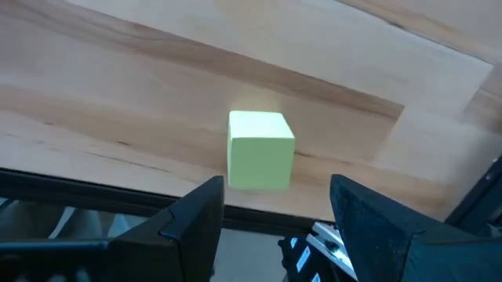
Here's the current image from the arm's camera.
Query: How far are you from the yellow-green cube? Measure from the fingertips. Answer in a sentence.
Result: The gap is 19 mm.
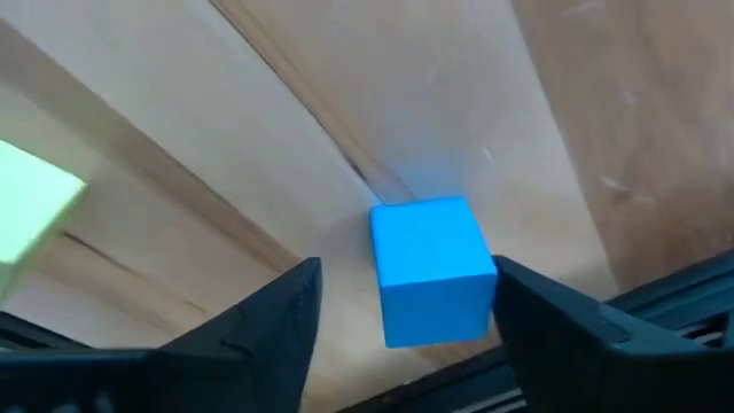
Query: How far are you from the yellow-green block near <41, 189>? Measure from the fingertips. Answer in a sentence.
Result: The gap is 96 mm.
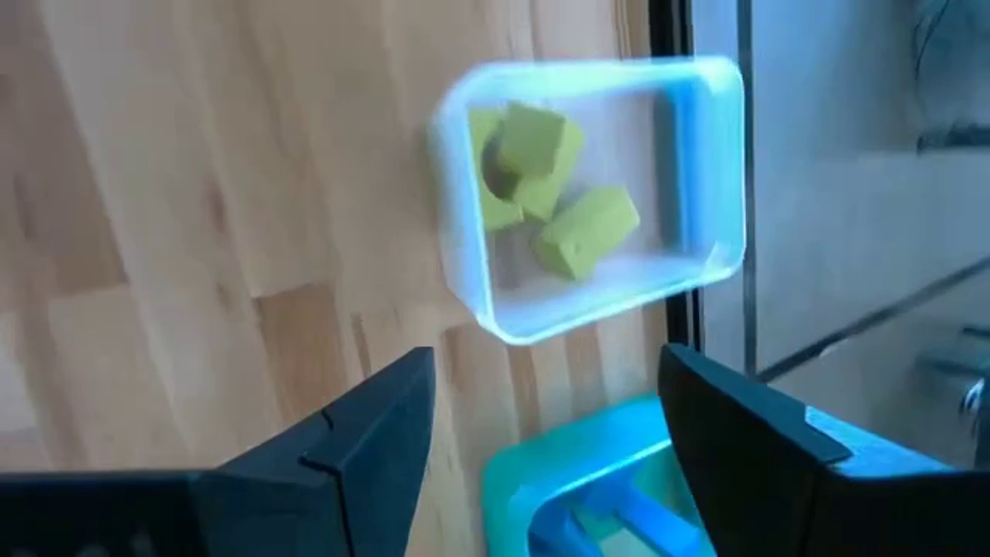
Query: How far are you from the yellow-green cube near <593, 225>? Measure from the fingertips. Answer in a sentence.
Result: The gap is 208 mm.
